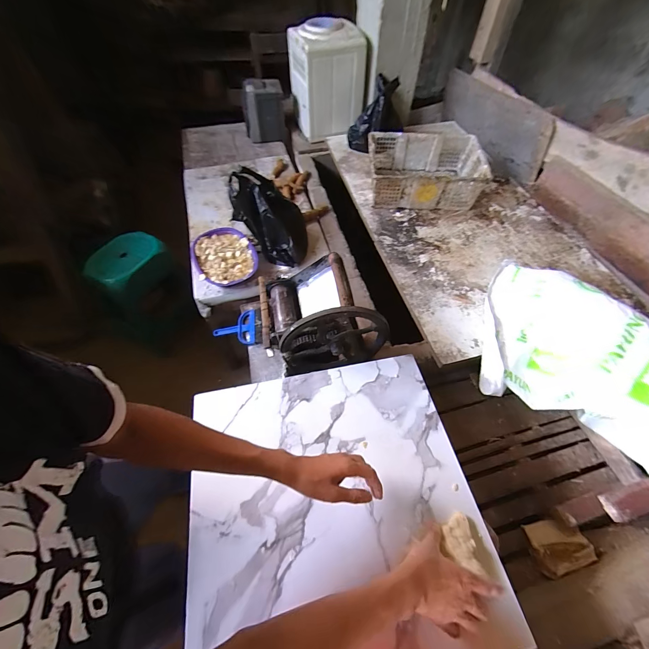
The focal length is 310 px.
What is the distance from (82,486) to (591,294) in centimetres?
115.7

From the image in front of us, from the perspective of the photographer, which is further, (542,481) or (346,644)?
(542,481)

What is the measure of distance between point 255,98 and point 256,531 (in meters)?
1.852

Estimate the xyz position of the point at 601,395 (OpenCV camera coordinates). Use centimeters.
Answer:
(66.4, 17.0, 74.4)

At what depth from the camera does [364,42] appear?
1454 millimetres

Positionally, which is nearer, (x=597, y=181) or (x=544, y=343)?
(x=544, y=343)

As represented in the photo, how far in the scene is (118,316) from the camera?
66.49 inches

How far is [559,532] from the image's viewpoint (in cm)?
81.7

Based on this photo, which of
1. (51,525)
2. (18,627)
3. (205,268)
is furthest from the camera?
(205,268)

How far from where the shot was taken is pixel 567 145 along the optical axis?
1.226m

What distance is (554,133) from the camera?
4.208 ft

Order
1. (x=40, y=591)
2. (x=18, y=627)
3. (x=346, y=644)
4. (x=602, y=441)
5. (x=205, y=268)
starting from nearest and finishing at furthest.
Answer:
(x=18, y=627) → (x=40, y=591) → (x=346, y=644) → (x=602, y=441) → (x=205, y=268)

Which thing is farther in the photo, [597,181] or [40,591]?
[597,181]

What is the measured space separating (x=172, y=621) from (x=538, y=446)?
1.038 metres

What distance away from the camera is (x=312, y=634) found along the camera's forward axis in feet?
1.065

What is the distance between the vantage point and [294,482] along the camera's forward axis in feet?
1.425

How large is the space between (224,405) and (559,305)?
0.923 metres

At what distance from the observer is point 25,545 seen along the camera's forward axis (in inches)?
9.10

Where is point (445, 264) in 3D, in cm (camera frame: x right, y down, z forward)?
(45.7, -22.6, 117.5)

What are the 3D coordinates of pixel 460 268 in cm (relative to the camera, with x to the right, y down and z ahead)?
(51.0, -21.1, 116.5)

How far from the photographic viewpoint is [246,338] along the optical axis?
100.1 centimetres

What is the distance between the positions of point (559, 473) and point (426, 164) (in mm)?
1357

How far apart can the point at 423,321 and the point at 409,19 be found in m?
1.463
